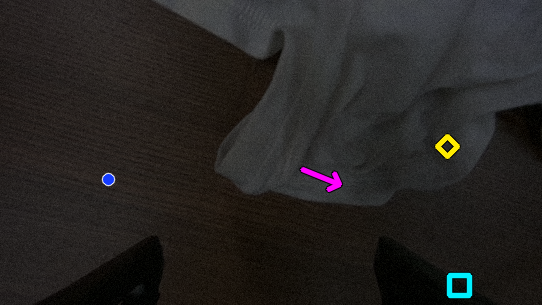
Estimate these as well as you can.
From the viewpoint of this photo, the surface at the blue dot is 14.2 centimeters away.
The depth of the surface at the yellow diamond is 13.8 centimeters.
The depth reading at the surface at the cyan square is 6.2 centimeters.
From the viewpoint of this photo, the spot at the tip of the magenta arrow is 14.3 centimeters away.
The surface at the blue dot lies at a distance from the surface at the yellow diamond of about 17.4 centimeters.
